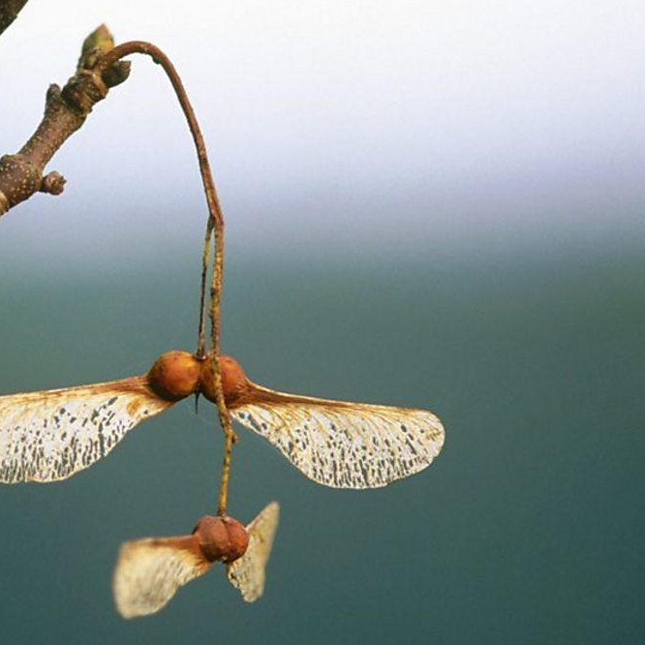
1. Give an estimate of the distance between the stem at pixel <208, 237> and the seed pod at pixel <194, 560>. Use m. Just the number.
0.045
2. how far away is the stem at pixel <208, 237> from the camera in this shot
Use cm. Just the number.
23.5
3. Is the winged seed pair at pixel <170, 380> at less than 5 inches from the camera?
no
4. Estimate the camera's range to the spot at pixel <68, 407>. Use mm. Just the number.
238
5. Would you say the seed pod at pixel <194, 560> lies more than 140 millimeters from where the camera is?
yes
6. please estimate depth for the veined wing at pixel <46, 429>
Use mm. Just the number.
238
